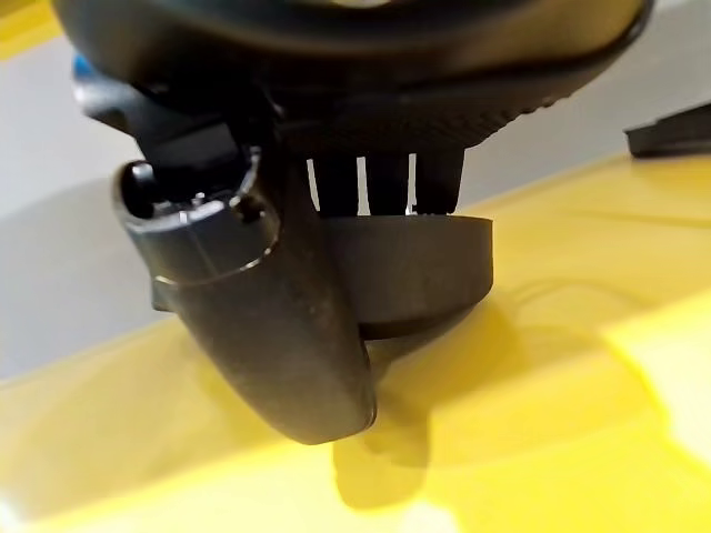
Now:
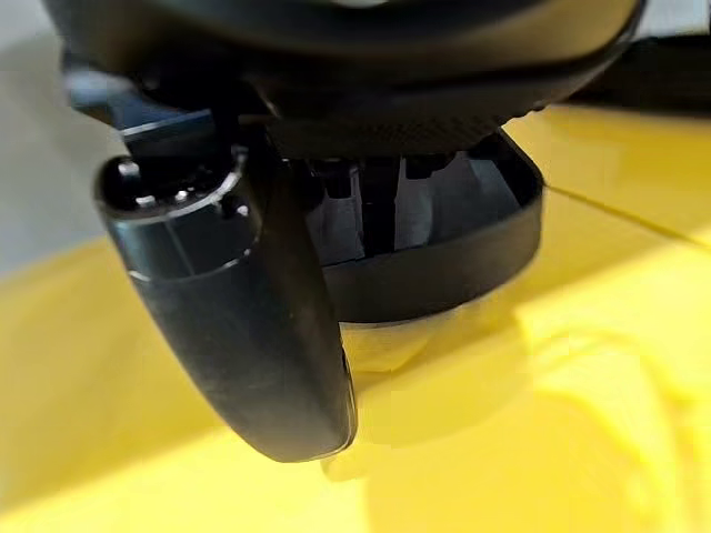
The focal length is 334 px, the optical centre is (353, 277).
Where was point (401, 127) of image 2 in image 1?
on the gripper
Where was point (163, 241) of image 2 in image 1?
on the gripper
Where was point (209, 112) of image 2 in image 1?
on the gripper
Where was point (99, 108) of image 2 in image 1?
on the gripper
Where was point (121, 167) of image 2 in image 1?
on the gripper
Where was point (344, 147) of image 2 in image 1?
on the gripper
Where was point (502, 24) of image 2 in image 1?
on the gripper
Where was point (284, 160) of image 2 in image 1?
on the gripper
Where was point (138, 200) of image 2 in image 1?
on the gripper
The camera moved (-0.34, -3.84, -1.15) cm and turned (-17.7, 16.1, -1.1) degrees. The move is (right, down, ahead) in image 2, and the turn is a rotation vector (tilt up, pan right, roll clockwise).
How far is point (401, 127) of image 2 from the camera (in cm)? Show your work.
In image 1: it moves with the camera, so can't triangulate
Depth by eye ≈ 6.2 cm
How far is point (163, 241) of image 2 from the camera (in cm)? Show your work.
In image 1: it moves with the camera, so can't triangulate
Depth by eye ≈ 5.0 cm
